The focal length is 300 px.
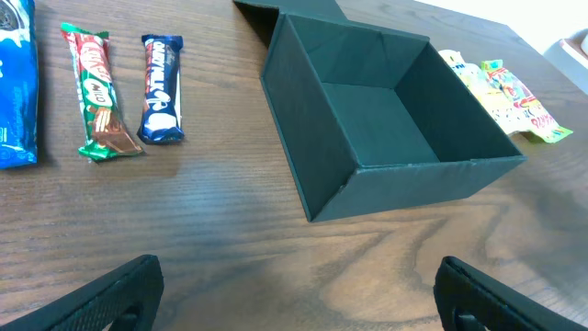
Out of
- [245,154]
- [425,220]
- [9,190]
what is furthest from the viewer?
[425,220]

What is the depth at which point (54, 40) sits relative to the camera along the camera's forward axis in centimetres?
26.8

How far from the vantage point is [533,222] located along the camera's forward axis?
0.355 meters

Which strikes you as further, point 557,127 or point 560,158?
point 557,127

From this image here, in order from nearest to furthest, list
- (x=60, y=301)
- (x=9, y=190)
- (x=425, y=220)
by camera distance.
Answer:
(x=60, y=301)
(x=9, y=190)
(x=425, y=220)

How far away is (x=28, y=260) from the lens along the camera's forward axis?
0.554 feet

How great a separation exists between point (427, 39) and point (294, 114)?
214mm

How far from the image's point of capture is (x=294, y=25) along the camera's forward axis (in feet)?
0.933

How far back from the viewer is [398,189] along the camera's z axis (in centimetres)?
23.2

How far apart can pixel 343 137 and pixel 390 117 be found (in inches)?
7.74

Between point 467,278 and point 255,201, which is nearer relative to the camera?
point 467,278

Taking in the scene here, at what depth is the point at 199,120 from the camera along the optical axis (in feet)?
0.890

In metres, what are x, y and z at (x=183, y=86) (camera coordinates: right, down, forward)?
(-0.109, -0.077, 0.289)

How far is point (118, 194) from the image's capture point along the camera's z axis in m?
0.208

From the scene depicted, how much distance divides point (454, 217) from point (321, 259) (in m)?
0.169

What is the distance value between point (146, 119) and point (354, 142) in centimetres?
20.1

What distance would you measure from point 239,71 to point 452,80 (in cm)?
23.8

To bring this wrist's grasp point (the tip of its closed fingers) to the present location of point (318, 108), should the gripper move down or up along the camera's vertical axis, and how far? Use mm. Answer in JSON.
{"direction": "up", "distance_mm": 77}

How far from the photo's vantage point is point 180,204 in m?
0.219

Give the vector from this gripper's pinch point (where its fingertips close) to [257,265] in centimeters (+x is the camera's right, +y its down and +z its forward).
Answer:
(-2.6, 3.7, 11.7)

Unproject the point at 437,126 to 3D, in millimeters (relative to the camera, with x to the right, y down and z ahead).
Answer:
(168, -47, 353)

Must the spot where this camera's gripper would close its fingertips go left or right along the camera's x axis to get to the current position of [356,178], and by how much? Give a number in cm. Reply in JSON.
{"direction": "right", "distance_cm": 4.0}

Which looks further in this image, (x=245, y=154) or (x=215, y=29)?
(x=215, y=29)

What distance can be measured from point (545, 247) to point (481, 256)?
10.7 cm

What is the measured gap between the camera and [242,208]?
235mm

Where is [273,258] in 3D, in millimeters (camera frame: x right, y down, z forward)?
(-17, 68, 219)

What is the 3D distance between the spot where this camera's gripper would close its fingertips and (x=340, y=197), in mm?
122
